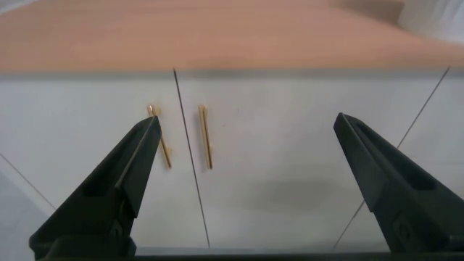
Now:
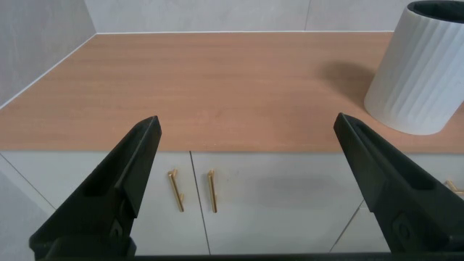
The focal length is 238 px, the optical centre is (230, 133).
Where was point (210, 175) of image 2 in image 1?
[203, 112]
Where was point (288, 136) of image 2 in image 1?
[303, 50]
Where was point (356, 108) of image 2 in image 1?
[387, 27]
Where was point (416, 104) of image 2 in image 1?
out of view
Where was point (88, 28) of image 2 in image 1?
out of view
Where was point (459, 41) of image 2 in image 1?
out of view
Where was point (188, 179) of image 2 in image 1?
[176, 120]
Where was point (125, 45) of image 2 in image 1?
out of view
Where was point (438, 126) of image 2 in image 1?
out of view
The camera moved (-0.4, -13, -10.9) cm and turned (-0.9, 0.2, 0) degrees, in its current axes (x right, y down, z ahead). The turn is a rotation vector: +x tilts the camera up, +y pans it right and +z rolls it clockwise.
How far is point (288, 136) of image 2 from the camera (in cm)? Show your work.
Same point in image 1: (303, 50)
Lens distortion: small
With the camera's turn undone = (303, 50) rotated by (0.9, -0.2, 0) degrees = (302, 46)
Shift in y = 46 - 136 = -90 px
Pixels from centre = 46 - 133 = -87 px
Depth = (focal length * move down - pixels from centre * move ahead) / shift = (238 * (-13) - (-87) * (-10.9)) / (-90) = (-3094 - 948.3) / (-90) = -4042.3 / (-90) = 44.9 cm
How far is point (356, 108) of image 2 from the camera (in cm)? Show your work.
Same point in image 1: (387, 27)
Lens distortion: small
With the camera's turn undone = (387, 27) rotated by (0.9, -0.2, 0) degrees = (387, 23)
Shift in y = 23 - 108 = -85 px
Pixels from centre = 23 - 133 = -110 px
Depth = (focal length * move down - pixels from centre * move ahead) / shift = (238 * (-13) - (-110) * (-10.9)) / (-85) = (-3094 - 1199) / (-85) = -4293 / (-85) = 50.5 cm
